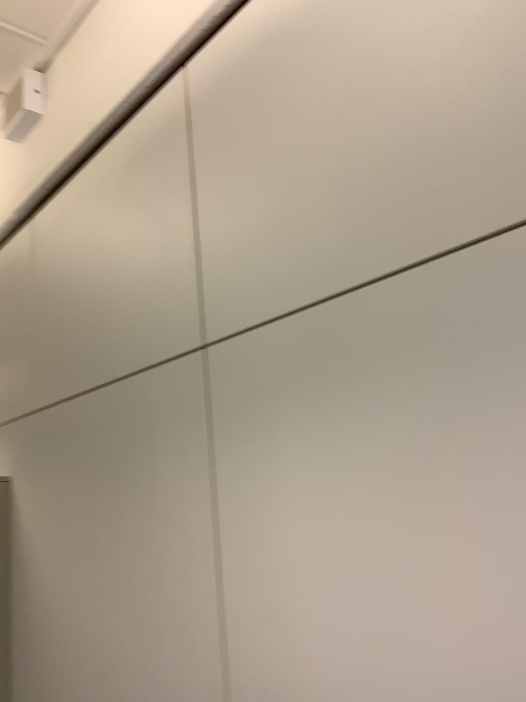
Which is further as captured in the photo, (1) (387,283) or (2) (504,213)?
(1) (387,283)

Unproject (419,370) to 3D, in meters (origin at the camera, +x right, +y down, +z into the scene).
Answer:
(0.28, 0.04, 1.11)

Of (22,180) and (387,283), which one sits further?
(22,180)

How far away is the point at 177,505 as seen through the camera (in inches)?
66.7

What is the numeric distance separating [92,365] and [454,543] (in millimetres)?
1475

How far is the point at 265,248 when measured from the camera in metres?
1.50

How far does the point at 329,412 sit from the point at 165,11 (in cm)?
142

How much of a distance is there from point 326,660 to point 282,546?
0.24 meters

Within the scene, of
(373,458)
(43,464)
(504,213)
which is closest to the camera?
(504,213)

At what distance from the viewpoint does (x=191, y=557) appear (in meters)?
1.62

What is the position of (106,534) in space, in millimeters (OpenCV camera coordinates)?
(-494, 582, 1983)

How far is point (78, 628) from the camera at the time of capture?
2077mm

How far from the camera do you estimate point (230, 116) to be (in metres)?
1.66

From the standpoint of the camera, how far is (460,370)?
1.06m

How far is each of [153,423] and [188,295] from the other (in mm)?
395

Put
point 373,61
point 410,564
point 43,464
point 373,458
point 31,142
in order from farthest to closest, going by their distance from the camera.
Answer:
1. point 31,142
2. point 43,464
3. point 373,61
4. point 373,458
5. point 410,564

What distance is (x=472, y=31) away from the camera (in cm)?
110

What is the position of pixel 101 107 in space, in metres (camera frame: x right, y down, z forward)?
(-0.58, -0.87, 2.22)

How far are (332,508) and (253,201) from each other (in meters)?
0.76

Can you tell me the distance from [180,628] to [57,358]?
118cm

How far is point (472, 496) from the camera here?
3.35 ft

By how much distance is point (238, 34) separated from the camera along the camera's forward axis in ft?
5.43

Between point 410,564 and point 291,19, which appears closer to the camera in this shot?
point 410,564
